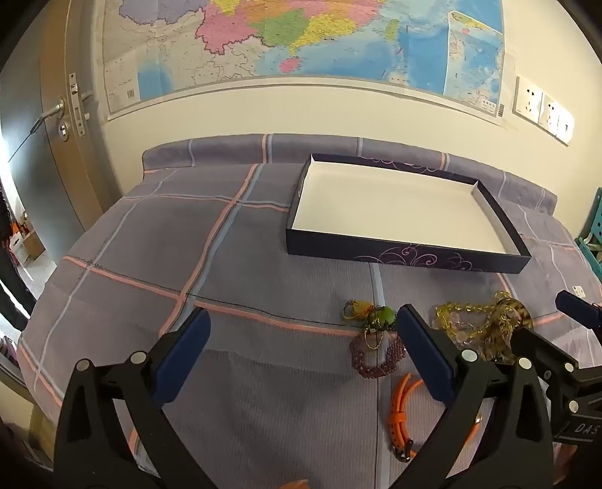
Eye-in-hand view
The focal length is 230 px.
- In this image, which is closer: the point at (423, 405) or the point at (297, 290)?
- The point at (423, 405).
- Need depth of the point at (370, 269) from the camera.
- 0.212 m.
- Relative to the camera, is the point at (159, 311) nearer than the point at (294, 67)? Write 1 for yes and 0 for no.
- 1
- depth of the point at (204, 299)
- 0.182 m.
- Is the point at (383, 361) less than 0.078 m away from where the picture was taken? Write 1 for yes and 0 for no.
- 0
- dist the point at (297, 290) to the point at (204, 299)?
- 0.080 m.
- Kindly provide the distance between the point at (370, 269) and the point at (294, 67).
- 0.348 m.
